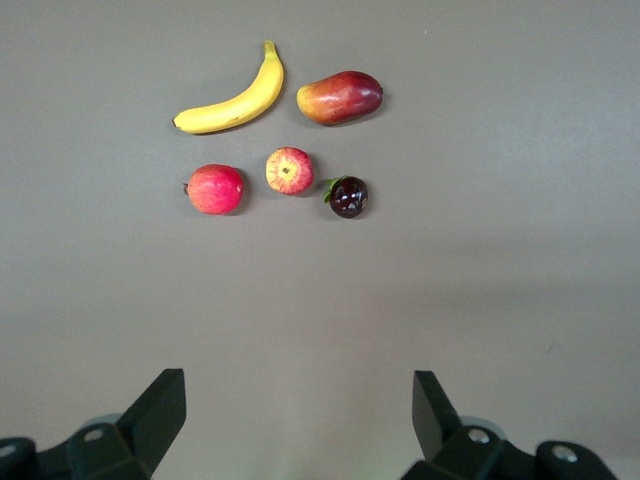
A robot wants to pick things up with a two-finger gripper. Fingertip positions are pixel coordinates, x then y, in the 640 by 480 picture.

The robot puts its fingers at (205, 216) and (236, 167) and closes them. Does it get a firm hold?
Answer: Yes

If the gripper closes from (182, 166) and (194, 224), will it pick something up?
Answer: No

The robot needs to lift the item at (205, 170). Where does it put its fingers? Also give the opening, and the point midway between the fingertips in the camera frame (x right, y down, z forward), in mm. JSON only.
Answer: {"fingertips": [[216, 159], [217, 220]], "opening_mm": 90, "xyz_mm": [-158, -80, 578]}

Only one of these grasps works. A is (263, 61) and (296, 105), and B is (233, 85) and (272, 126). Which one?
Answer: B

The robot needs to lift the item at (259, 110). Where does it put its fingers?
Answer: [[233, 95], [257, 126]]

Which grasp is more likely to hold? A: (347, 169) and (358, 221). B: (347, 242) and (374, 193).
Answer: A

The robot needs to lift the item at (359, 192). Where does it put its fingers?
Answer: [[317, 194], [372, 197]]

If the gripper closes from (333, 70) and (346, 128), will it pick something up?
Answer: Yes

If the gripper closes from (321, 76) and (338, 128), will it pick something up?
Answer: Yes

